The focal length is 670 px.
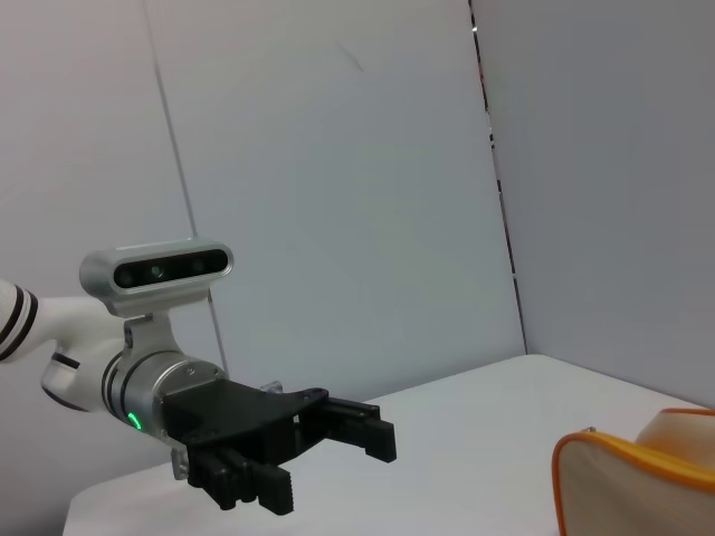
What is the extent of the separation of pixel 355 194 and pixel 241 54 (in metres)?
0.22

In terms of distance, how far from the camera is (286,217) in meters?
0.87

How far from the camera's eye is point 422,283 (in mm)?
929

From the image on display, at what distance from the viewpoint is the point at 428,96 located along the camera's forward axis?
0.90 m

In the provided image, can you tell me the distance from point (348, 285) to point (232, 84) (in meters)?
0.29

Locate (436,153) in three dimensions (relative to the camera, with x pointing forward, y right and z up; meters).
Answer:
(0.914, 0.096, 0.157)

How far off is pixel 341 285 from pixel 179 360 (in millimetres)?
485

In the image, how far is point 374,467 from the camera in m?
0.69

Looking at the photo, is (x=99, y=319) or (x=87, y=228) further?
(x=87, y=228)

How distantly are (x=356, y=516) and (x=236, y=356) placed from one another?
33.1 cm

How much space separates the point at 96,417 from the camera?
0.82 m

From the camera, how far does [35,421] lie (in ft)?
2.62

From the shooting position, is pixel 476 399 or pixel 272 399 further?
pixel 476 399

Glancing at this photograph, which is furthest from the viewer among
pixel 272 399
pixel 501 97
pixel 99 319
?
pixel 501 97

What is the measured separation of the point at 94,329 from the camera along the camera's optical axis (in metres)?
0.53

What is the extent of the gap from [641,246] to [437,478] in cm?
31.7

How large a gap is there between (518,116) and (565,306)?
0.816 ft

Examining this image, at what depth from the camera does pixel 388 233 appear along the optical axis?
90.7cm

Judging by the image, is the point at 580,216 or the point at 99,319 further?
the point at 580,216

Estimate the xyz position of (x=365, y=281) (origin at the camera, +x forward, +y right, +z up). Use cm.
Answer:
(90.5, 0.1, -1.7)

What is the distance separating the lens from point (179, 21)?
2.645 feet

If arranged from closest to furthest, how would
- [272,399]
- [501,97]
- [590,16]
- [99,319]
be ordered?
[272,399] < [99,319] < [590,16] < [501,97]

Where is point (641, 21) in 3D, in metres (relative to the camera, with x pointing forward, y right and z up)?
(0.639, 0.259, 0.232)
